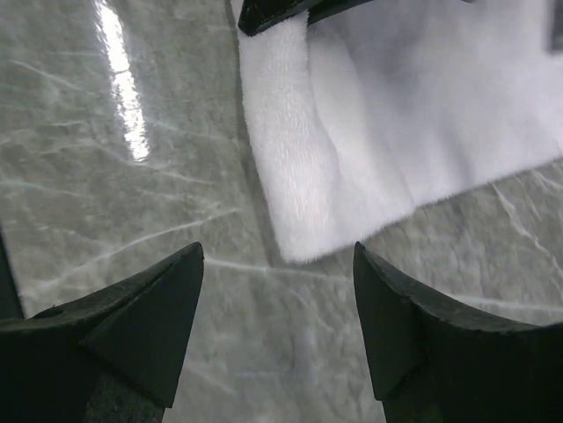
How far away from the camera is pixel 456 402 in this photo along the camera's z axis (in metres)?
0.061

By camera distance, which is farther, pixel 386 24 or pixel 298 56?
pixel 386 24

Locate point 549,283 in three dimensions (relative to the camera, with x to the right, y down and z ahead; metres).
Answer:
(0.209, 0.059, 0.275)

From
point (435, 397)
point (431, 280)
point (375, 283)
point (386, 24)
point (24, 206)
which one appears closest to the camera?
point (435, 397)

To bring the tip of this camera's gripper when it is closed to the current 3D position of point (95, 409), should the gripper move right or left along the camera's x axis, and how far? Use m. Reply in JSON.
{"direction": "left", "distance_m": 0.036}

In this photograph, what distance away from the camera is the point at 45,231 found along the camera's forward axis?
216 mm

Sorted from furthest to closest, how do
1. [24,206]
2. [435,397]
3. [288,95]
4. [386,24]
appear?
[386,24] > [24,206] > [288,95] > [435,397]

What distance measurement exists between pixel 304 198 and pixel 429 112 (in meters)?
0.125

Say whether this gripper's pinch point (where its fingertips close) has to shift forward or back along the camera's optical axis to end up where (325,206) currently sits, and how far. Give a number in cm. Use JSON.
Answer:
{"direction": "forward", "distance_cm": 4.8}

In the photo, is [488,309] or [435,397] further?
[488,309]

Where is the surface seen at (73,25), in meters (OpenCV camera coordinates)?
(-0.132, -0.113, 0.210)

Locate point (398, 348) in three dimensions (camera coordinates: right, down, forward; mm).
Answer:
(28, 35, 87)

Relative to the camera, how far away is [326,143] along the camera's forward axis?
20.1 centimetres

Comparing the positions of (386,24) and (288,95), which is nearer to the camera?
(288,95)

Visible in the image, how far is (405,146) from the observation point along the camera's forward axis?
247mm

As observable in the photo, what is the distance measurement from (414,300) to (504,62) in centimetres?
24.9

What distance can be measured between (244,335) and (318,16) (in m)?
0.206

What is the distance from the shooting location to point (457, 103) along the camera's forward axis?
251 millimetres

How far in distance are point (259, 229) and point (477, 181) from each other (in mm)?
166

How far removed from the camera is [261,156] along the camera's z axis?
198 millimetres

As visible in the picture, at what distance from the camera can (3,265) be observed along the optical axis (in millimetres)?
213

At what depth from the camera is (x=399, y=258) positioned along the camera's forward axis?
0.253 metres

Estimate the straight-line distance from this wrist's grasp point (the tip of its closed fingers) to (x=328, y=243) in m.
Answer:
0.057

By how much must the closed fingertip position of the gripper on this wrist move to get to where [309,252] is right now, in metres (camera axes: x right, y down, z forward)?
(0.017, 0.006, 0.049)

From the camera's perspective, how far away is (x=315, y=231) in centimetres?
19.7

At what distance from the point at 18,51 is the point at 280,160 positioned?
173 mm

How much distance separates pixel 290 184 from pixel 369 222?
0.180ft
